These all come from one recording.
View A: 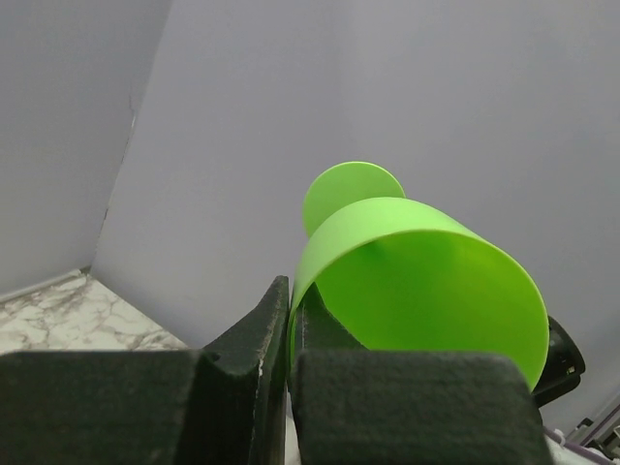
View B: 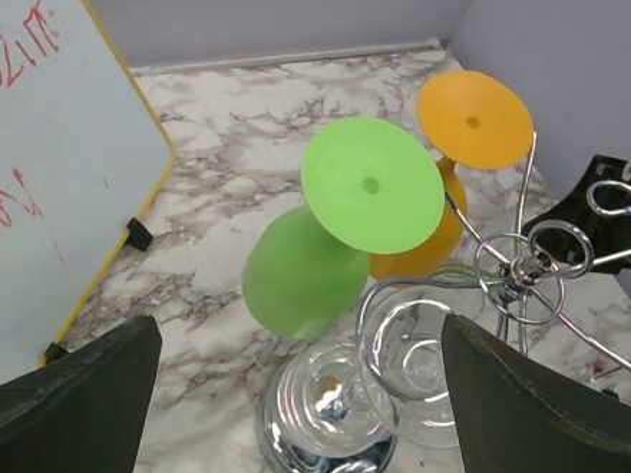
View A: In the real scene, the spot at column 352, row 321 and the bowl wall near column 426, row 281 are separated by 3.9 cm, point to point.
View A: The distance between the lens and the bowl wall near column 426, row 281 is 17.7 cm.
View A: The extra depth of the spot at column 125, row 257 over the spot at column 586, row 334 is 26.2 cm.
